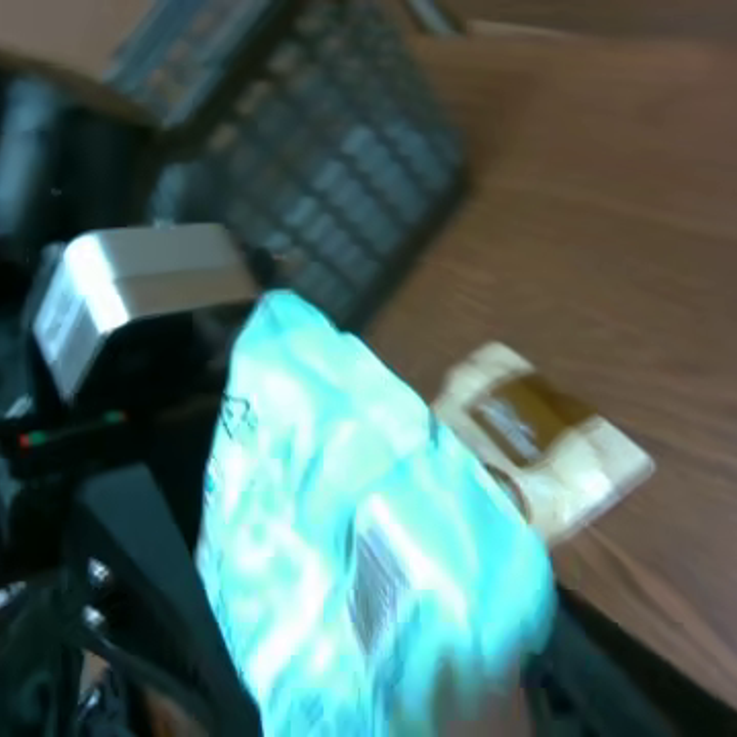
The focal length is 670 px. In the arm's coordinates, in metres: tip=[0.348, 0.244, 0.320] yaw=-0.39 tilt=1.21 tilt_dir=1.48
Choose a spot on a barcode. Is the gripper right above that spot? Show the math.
Barcode: pixel (381, 584)
Spot straight below the gripper: (337, 619)
Gap right in the image ≈ 0.010 m
Gap up in the image ≈ 0.002 m
Image right, in the arm's axes = (cos(yaw), sin(yaw)) = (cos(-0.39), sin(-0.39)) = (0.925, -0.380)
Image up, in the arm's axes = (-sin(yaw), cos(yaw)) = (0.380, 0.925)
Move = gap right × image right + gap up × image up = 0.010 × (0.925, -0.380) + 0.002 × (0.380, 0.925) = (0.010, -0.002) m
New position = tip + move = (0.348, 0.244) + (0.010, -0.002) = (0.358, 0.242) m
Length of the move = √(0.010² + (-0.002)²) = 0.010 m
Lined up (within 0.02 m)? 0.010 < 0.02, so yes
